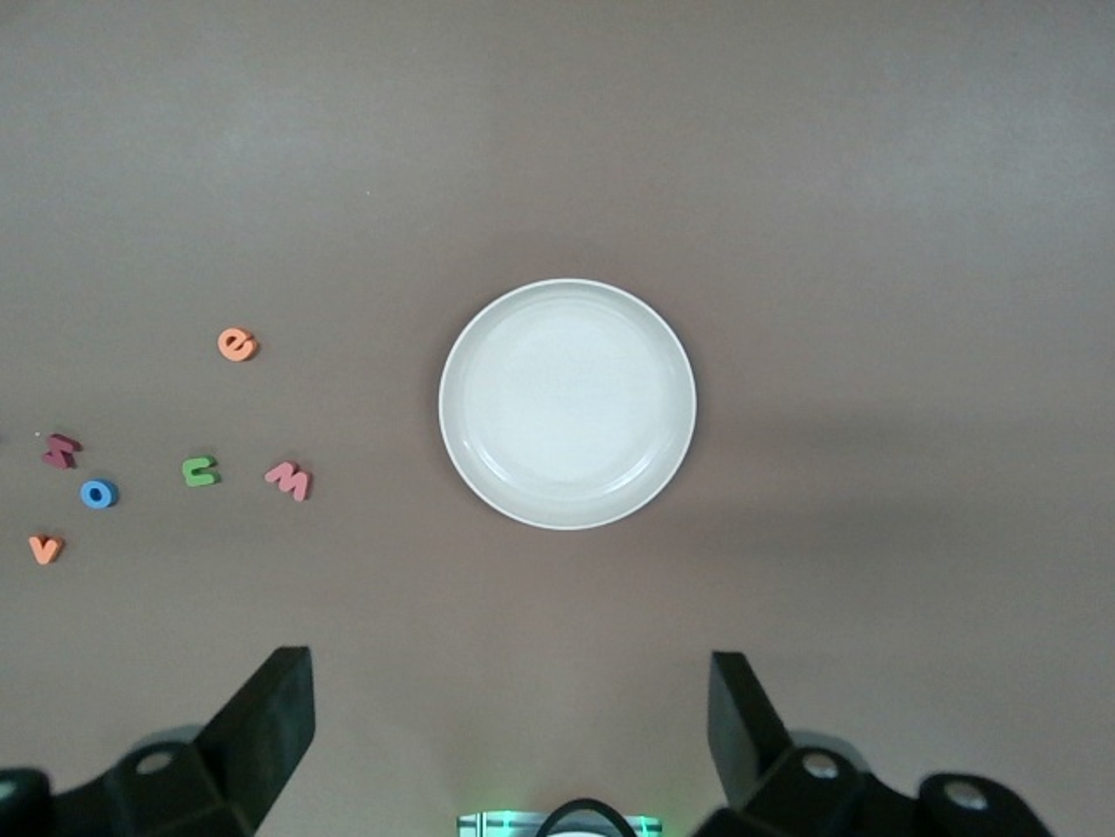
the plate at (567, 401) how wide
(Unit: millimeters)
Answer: Roughly 199 millimeters
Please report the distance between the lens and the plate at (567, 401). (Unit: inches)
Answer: Roughly 21.3 inches
